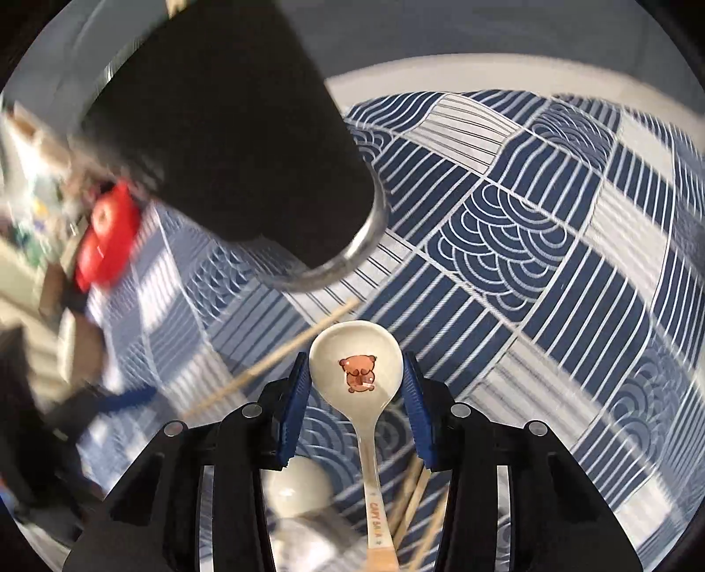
What's the distance to the surface at (138, 387) from the camera position?
A) 8 inches
B) 17 inches
C) 2 inches
D) 4 inches
A
Estimate the distance between the camera and the surface at (416, 247).
A) 11 inches
B) 6 inches
B
Which of the surface at (503, 184) and the surface at (306, 176) is the camera farther from?
A) the surface at (503, 184)
B) the surface at (306, 176)
A
